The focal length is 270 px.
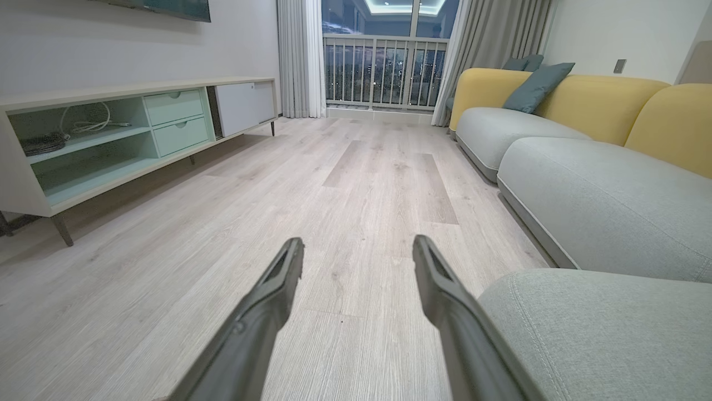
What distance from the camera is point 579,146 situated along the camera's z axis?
122.1cm

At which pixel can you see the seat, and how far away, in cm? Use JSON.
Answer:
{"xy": [606, 340], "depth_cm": 31.3}

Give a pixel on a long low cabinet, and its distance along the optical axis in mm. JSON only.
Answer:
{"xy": [111, 134], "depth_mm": 1178}

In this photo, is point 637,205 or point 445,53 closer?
point 637,205

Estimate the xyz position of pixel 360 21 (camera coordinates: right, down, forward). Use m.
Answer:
(0.079, -2.422, 3.726)

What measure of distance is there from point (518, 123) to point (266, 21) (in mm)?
2901

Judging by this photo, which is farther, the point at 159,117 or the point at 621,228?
the point at 159,117

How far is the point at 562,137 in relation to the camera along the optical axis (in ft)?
4.87

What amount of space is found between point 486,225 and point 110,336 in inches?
56.03

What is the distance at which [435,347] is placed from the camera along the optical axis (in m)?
0.72

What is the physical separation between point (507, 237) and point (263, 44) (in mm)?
3169

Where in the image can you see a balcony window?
(389, 67)

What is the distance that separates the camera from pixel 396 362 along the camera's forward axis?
0.68 metres

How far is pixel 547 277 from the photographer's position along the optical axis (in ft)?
1.41

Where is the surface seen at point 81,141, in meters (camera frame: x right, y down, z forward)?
(-1.097, -0.236, 1.075)

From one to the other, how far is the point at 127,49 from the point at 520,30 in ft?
12.58

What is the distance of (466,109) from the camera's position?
8.970 ft

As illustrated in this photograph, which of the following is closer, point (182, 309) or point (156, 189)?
point (182, 309)

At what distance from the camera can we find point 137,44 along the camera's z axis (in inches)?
62.05

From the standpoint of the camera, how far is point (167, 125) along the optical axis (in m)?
1.42
